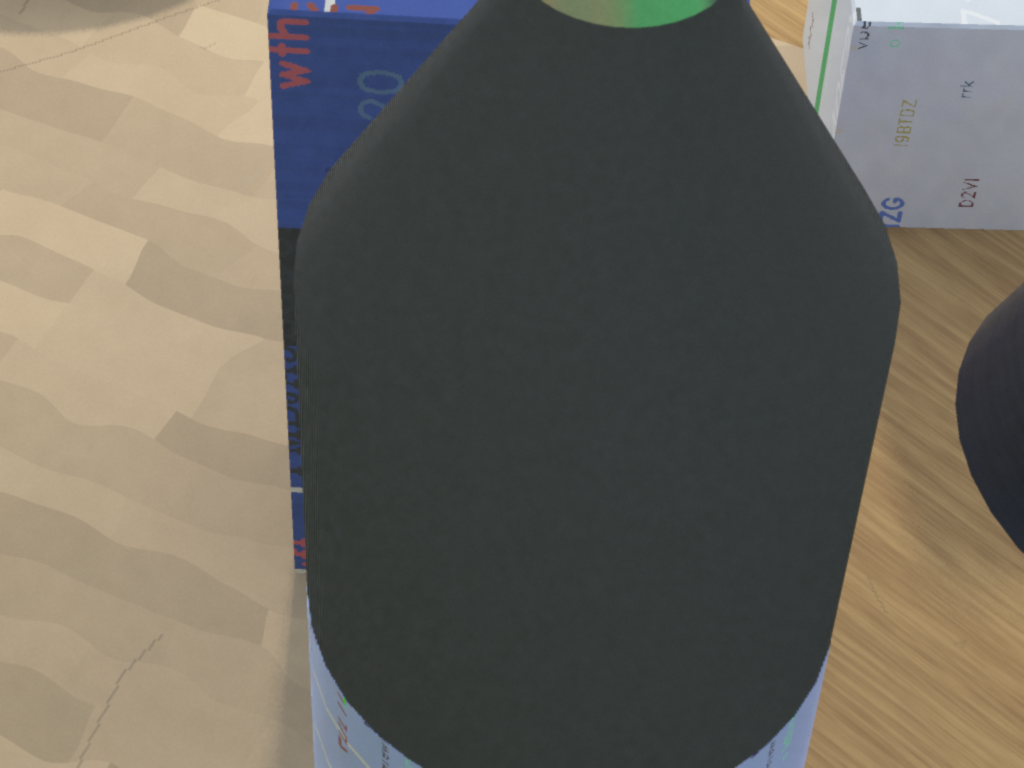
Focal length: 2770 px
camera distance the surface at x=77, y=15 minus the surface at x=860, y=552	10.6 cm.
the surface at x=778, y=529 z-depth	39.0 cm.
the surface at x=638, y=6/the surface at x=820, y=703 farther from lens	The surface at x=820, y=703.
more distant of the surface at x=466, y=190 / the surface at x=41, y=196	The surface at x=41, y=196.
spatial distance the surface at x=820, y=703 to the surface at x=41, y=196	24.6 cm.
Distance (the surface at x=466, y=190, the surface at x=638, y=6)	3.8 cm.
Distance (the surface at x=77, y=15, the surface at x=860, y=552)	27.0 cm.
